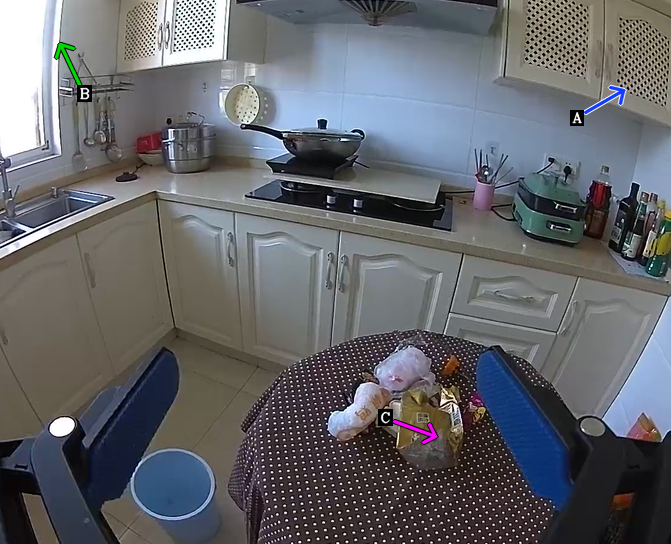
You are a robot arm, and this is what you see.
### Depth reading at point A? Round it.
87 cm.

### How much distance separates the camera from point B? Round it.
109 cm.

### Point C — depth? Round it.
46 cm.

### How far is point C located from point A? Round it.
128 cm.

